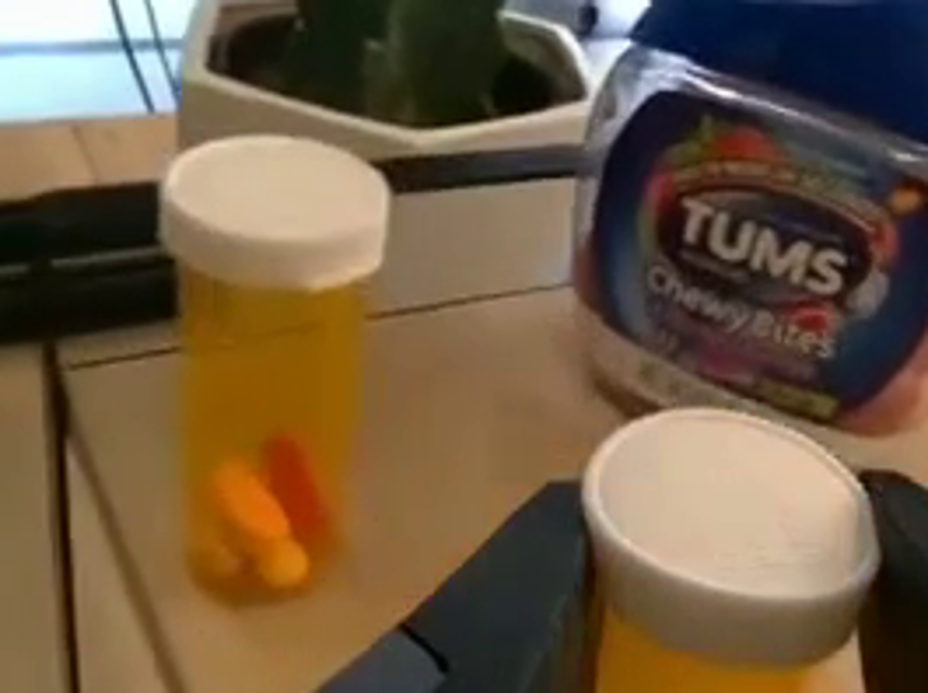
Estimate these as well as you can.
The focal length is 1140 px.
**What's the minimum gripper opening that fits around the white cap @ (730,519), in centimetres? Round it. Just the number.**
2

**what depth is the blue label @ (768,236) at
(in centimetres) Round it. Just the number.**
19

